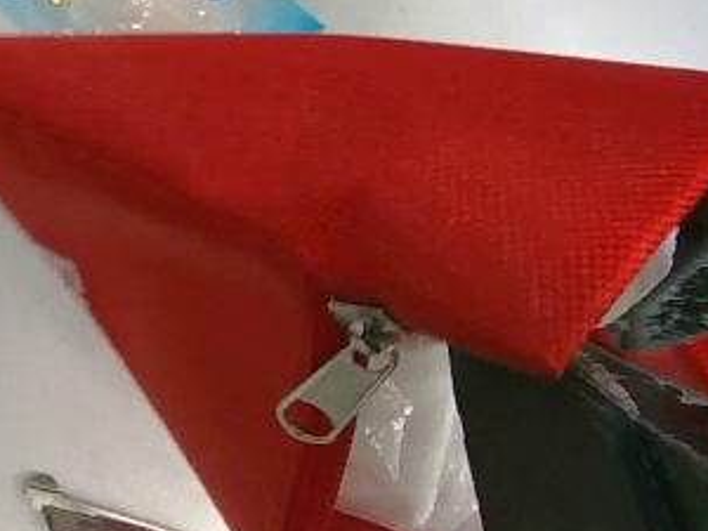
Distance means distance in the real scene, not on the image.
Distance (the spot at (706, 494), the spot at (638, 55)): 16.1 inches
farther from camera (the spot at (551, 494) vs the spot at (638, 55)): the spot at (638, 55)
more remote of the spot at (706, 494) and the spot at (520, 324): the spot at (520, 324)
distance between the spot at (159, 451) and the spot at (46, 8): 6.1 inches
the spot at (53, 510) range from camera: 10.7 inches
